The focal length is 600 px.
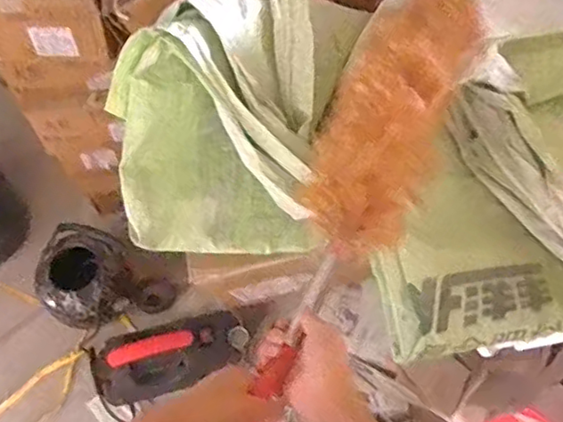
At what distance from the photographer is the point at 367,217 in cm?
62.0

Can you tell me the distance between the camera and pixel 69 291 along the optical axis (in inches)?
53.30

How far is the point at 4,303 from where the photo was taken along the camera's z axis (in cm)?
149.9

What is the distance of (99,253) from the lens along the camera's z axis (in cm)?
137.5

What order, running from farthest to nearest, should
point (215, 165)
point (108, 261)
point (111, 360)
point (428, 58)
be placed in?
1. point (108, 261)
2. point (111, 360)
3. point (215, 165)
4. point (428, 58)

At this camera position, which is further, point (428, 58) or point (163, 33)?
point (163, 33)

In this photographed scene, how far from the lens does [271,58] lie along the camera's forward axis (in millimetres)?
895

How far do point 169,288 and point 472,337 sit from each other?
30.67 inches

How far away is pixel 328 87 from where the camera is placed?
95.4 cm

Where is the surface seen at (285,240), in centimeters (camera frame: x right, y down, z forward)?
(0.6, 5.3, 103.7)

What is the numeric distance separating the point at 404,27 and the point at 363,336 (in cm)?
57.8

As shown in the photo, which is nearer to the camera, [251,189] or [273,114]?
[273,114]

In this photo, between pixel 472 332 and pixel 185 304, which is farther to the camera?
pixel 185 304

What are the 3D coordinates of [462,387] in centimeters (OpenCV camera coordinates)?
(35.7, 35.0, 117.9)

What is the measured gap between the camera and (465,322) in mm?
873

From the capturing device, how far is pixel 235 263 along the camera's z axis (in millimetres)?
1116

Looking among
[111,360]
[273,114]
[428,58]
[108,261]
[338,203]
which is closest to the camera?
[338,203]

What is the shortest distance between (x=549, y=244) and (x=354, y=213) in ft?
1.570

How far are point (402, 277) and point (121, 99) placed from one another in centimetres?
50.1

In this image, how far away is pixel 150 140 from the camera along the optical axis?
94.7cm

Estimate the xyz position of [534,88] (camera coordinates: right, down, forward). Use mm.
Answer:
(405, -193, 1022)

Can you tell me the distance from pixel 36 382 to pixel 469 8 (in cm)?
118.2

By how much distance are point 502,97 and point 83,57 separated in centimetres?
72.0
